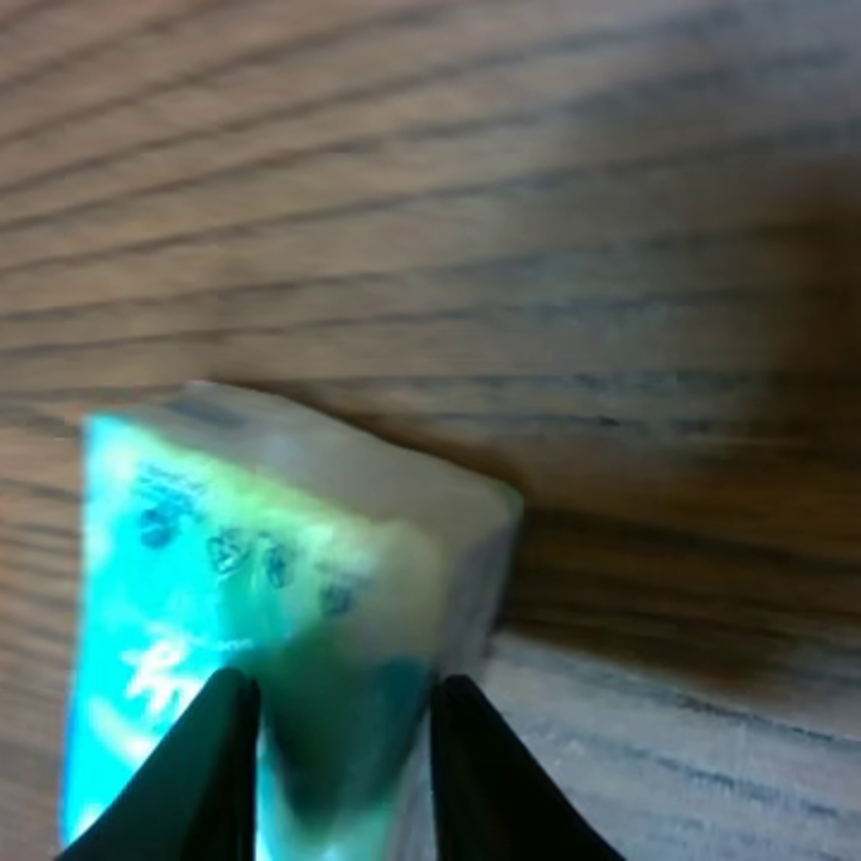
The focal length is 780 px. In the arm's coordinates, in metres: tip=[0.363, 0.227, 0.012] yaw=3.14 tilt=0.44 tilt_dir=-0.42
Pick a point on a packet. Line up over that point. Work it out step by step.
Packet: at (300, 546)
Spot straight below the gripper: (362, 711)
Error right in the image ≈ -0.004 m
Error up in the image ≈ 0.024 m
Image right, in the arm's axes = (cos(yaw), sin(yaw)) = (cos(3.14), sin(3.14)) = (-1.000, 0.002)
Image up, in the arm's axes = (-sin(yaw), cos(yaw)) = (-0.002, -1.000)
Move = error right * image right + error up * image up = -0.004 * (-1.000, 0.002) + 0.024 * (-0.002, -1.000) = (0.004, -0.024) m
Target = tip + move = (0.363, 0.227) + (0.004, -0.024) = (0.367, 0.203) m
Distance to move = sqrt(0.004^2 + (-0.024)^2) = 0.024 m
Lined up before moving (within 0.02 m)? 0.024 >= 0.02, so no
